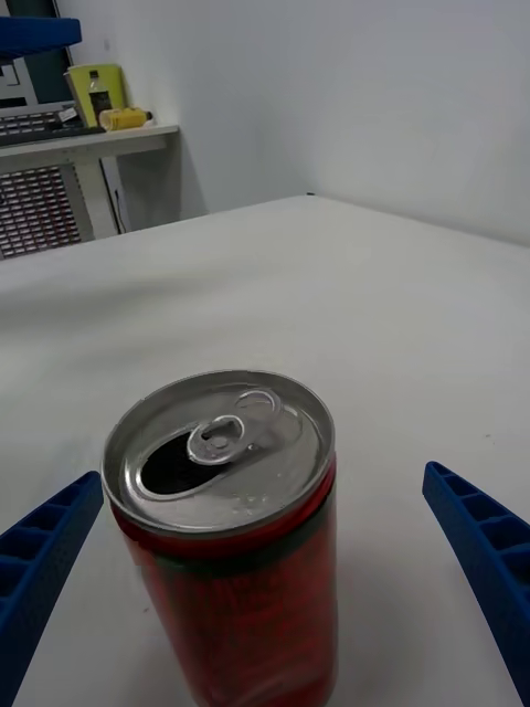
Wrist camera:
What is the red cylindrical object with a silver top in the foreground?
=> An opened drink can
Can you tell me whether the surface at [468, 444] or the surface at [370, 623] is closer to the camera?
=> The surface at [370, 623]
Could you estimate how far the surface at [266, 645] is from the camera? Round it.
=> Roughly 10 centimetres
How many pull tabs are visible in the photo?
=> One
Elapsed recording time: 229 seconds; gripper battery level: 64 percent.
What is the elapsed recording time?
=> The elapsed recording time is 229 seconds.
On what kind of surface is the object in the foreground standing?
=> A plain white surface
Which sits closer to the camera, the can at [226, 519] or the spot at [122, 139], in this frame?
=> The can
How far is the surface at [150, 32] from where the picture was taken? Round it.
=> Roughly 131 centimetres
